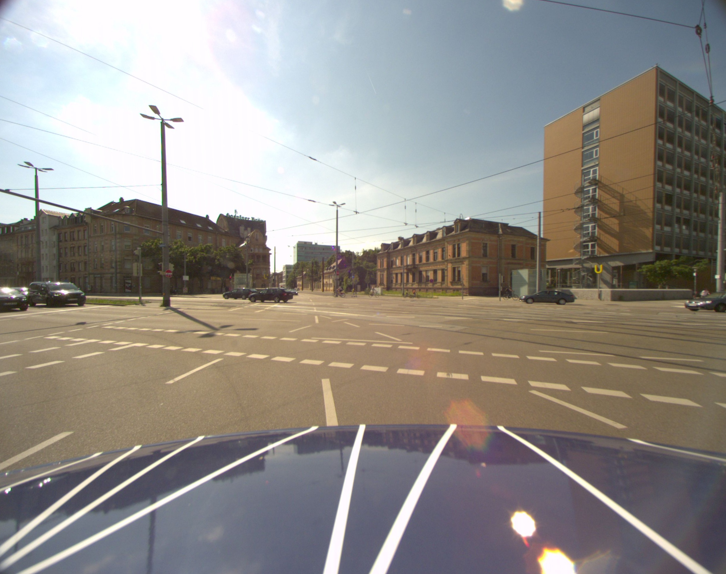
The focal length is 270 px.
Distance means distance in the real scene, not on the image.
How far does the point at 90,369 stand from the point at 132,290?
202ft

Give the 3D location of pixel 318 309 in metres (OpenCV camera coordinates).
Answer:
(-3.26, 1.64, 19.42)

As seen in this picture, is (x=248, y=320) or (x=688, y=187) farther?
(x=688, y=187)

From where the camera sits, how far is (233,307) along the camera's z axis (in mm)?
20603

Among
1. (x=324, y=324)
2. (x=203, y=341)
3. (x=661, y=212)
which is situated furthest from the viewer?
(x=661, y=212)

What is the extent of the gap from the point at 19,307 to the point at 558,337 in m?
28.7

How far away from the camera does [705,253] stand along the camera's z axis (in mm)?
53255

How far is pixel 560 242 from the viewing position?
58.2m

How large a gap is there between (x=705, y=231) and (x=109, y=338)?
88.9m

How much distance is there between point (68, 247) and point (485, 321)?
279ft

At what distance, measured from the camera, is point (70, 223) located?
58.8 metres

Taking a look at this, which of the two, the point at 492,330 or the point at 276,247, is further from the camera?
the point at 276,247

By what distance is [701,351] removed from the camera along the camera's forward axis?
7018mm

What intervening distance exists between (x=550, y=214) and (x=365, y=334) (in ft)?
223

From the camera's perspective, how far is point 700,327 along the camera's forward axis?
11.2 meters

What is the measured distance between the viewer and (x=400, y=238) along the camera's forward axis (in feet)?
244

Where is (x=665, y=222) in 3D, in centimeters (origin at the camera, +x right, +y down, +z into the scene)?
(5272, -1131, 4714)

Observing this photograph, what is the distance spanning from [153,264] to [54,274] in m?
30.4

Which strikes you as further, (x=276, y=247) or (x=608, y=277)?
(x=276, y=247)

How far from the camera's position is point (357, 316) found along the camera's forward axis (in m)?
15.4

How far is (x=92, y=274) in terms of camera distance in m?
55.5

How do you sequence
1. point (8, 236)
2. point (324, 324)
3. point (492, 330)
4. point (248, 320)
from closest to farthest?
1. point (492, 330)
2. point (324, 324)
3. point (248, 320)
4. point (8, 236)

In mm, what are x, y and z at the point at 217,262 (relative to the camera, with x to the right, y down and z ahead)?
(-33619, -5524, 62013)
